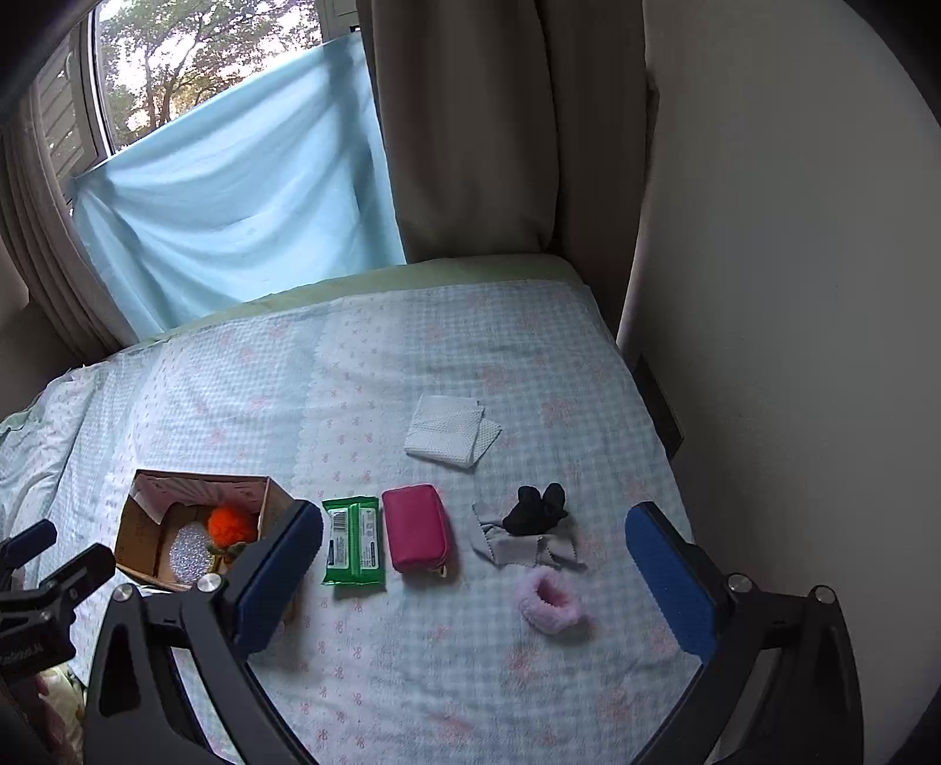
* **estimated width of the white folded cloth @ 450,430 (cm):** 12.5
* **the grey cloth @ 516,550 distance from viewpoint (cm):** 38.6
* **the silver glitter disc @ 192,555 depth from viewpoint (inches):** 15.4
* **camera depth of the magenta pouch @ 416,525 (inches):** 15.6
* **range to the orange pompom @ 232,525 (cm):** 38.9
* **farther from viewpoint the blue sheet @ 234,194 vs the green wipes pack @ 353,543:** blue sheet
